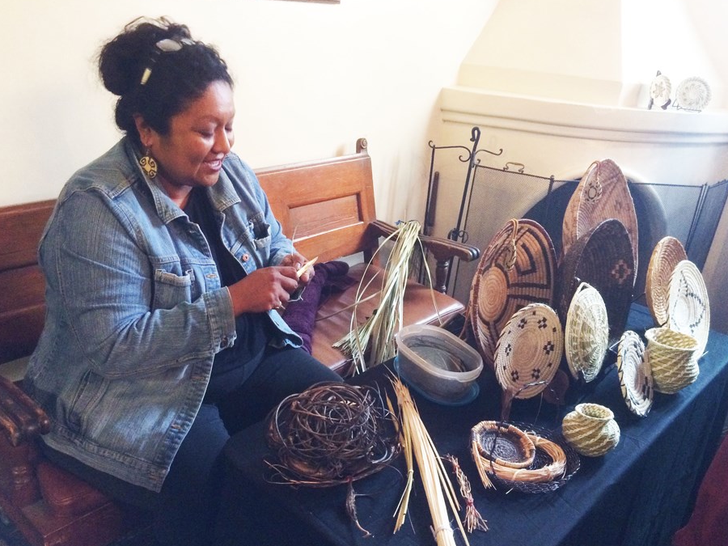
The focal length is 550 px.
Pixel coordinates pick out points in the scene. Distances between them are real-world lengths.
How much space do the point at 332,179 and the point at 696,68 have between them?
1.79 meters

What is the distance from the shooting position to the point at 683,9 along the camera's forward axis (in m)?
2.55

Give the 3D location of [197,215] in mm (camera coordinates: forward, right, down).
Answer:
(1323, -403, -139)

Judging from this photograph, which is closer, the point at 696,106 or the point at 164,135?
the point at 164,135

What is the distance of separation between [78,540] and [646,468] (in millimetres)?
1213

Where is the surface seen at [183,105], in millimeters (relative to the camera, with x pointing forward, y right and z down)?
(1119, -371, -343)

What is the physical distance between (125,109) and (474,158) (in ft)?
5.28

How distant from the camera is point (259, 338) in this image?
1361mm

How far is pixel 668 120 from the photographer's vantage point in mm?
2254

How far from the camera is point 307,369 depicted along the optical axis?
1.39 metres

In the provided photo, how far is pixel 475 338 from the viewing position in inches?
53.9

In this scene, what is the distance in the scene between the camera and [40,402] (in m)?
1.16

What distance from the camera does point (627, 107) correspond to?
2.24 meters

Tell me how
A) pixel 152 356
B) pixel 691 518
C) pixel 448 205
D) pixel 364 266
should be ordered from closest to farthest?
pixel 152 356
pixel 691 518
pixel 364 266
pixel 448 205

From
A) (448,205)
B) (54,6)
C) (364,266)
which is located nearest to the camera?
(54,6)

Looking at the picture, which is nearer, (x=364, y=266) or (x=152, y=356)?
(x=152, y=356)

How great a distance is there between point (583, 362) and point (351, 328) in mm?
741

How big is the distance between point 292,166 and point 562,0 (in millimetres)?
1443

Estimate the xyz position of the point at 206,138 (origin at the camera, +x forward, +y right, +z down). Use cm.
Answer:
(117, -34, -29)

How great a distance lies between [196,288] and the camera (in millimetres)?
1239

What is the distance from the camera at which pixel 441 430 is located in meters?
1.08

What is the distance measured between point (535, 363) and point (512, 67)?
1.71 metres

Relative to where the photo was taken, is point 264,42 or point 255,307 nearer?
point 255,307
